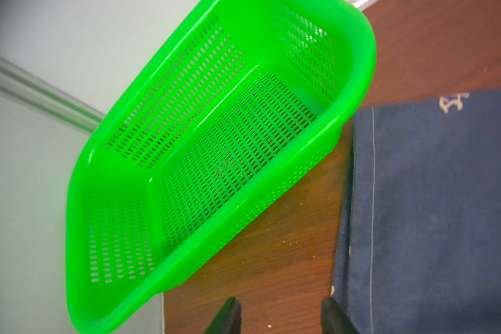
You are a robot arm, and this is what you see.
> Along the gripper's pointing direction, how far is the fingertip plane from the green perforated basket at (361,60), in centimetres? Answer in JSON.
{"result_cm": 8.6}
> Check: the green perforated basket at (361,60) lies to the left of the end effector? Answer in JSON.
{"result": false}
